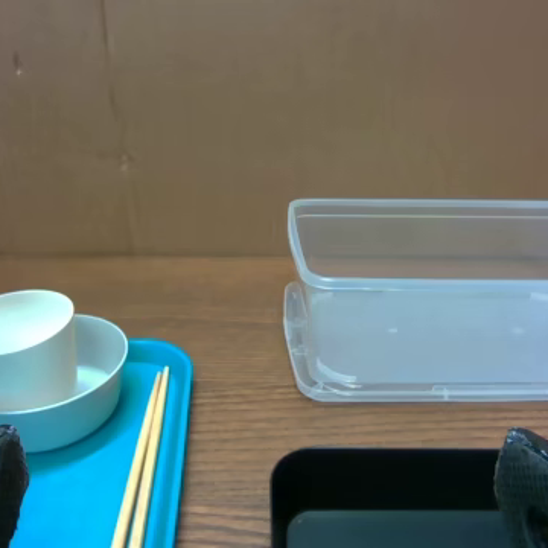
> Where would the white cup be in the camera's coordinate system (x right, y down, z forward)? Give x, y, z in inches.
(-6.3, 1.6, 12.4)
